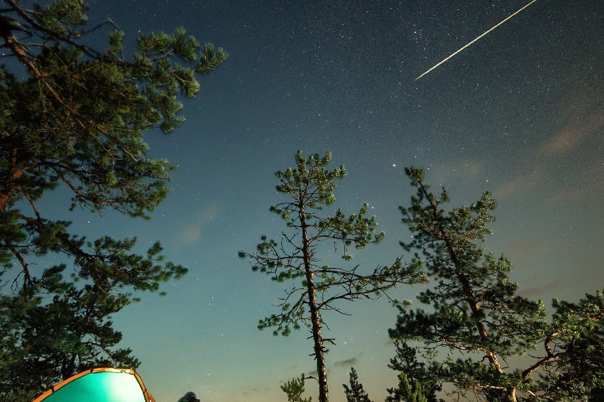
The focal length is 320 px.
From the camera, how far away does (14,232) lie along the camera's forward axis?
6811mm

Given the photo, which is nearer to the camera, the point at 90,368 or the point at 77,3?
the point at 77,3

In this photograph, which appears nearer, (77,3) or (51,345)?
(77,3)

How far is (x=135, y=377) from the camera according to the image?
6930 millimetres

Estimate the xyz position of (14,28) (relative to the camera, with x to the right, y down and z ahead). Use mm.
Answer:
(-2934, -1737, 3169)

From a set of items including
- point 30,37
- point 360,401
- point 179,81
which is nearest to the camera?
point 30,37

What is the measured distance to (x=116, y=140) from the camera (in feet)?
16.8

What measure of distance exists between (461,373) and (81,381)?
11.0 m

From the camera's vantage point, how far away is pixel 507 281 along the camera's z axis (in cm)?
1335

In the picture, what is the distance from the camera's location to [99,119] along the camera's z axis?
608 centimetres

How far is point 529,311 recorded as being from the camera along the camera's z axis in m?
12.2

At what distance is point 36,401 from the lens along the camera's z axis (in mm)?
5684

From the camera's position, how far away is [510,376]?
10463 mm

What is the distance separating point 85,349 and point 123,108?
23.3 feet

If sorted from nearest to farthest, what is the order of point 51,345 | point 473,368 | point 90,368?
1. point 90,368
2. point 51,345
3. point 473,368

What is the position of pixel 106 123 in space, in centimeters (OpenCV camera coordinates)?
(-361, -140, 572)

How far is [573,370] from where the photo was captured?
1129 centimetres

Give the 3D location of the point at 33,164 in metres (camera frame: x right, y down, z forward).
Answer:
(-6.87, -0.91, 7.74)

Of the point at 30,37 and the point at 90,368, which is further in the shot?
the point at 90,368

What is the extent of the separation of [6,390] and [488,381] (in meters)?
18.2

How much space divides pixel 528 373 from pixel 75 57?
611 inches

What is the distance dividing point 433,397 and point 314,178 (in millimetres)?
33617

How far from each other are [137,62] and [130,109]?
1342mm
